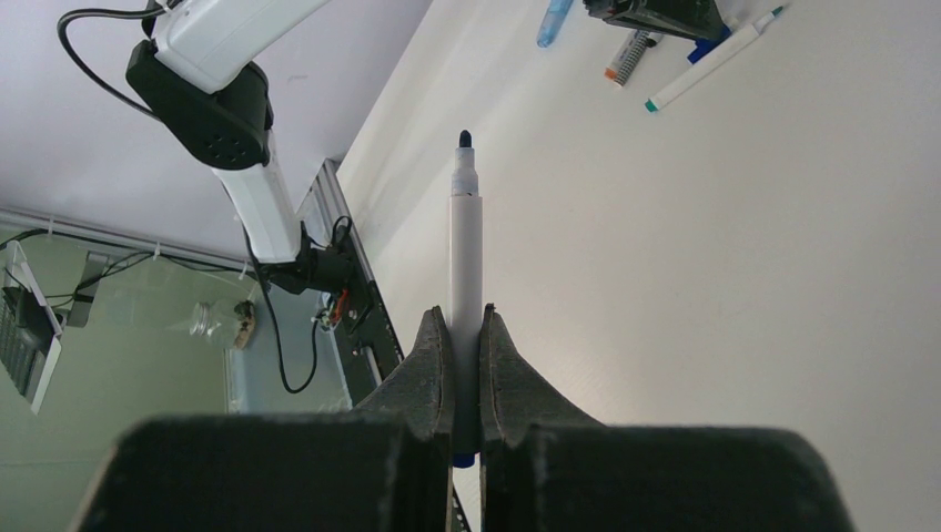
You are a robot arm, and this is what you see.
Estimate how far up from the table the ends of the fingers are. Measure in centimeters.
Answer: 24.5cm.
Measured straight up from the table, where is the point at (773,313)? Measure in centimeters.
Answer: 0.0cm.
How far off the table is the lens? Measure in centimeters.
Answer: 34.3cm.
